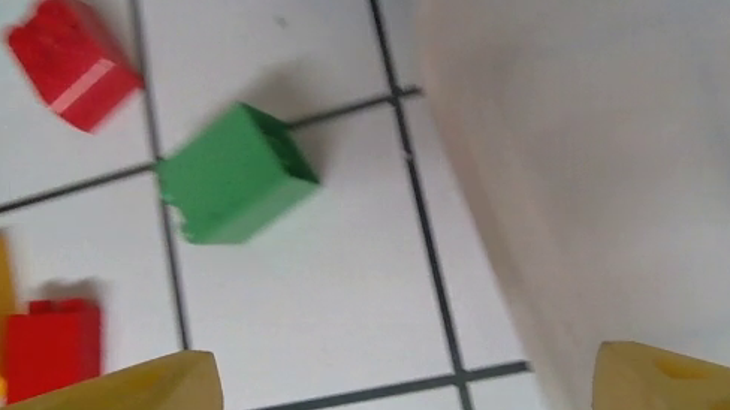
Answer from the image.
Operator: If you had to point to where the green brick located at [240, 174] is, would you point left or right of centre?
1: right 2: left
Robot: 2
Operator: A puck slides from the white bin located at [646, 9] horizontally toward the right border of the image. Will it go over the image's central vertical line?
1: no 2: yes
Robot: 1
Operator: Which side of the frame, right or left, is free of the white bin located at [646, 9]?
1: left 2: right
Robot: 1
